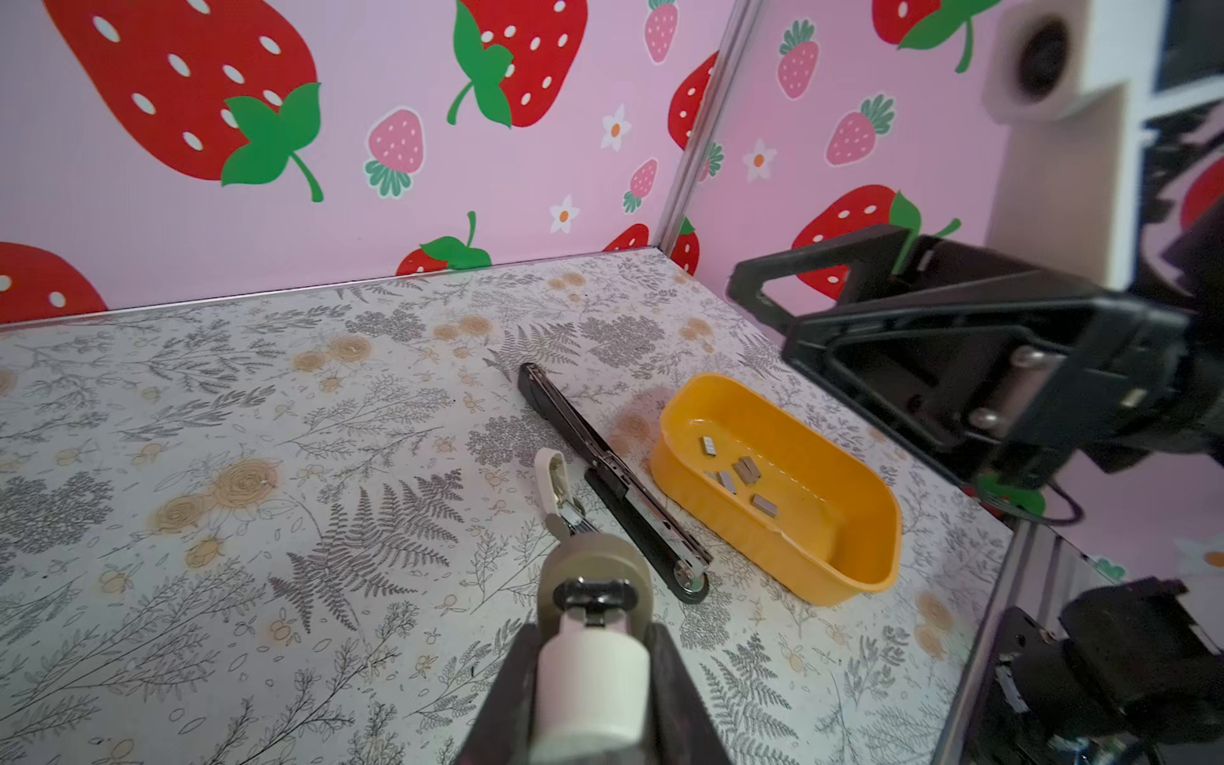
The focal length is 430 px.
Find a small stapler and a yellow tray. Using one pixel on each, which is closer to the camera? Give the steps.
Small stapler: pixel (673, 551), depth: about 38.8 cm
Yellow tray: pixel (809, 484), depth: about 50.3 cm
Compare the depths: 38.8 < 50.3
Closer: small stapler
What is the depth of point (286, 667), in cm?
27.4
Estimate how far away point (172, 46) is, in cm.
36.5
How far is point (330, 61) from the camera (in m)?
0.433
